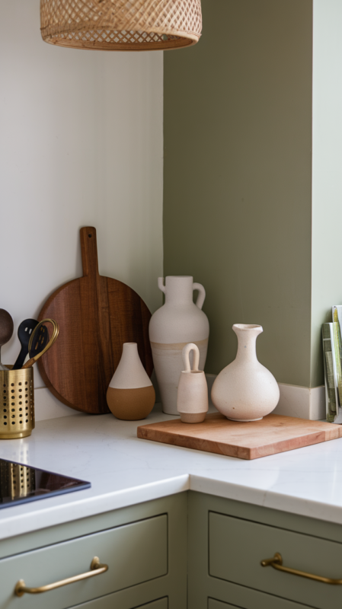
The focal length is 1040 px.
**The black spatula at pixel (24,340) is how far from the camera in cm? Number only.**
239

**If you measured the white ceramic bottle vase at pixel (177,334) with a tape, what would you get along its longest side in cm? Number only.**
34

**how long is the small white jug
Use cm. Number only.**
18

**Can you tell whether the white ceramic bottle vase at pixel (177,334) is broader than 30 cm?**
no

